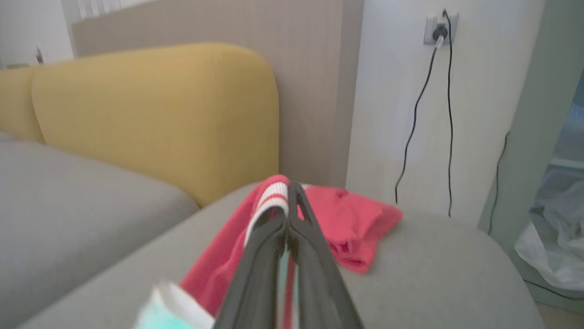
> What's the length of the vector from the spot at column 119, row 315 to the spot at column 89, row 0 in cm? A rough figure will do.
173 cm.
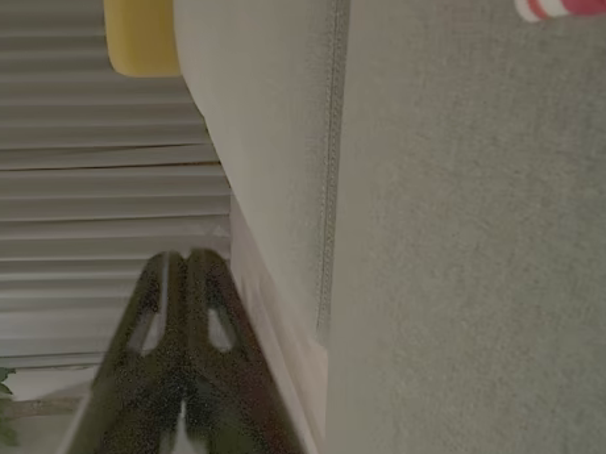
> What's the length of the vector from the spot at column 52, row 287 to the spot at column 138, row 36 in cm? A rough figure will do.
188 cm.
